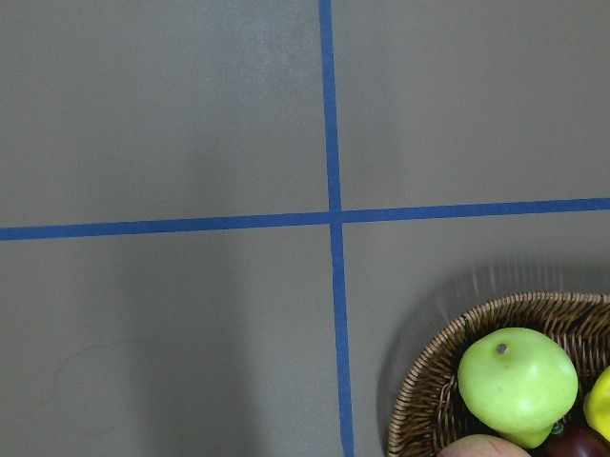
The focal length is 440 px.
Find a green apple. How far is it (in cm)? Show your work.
Position in the image: (518, 380)
Edge pixels: (483, 421), (550, 340)
Size in the image = √((550 - 483)² + (421 - 340)²) = 105 px
Actual size ≈ 7.4 cm
Distance = focal length × actual size / size in the image = 440 × 7.4 / 105 = 31.0 cm
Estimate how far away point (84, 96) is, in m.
0.359
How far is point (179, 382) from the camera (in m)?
0.353
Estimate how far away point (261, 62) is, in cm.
36.5
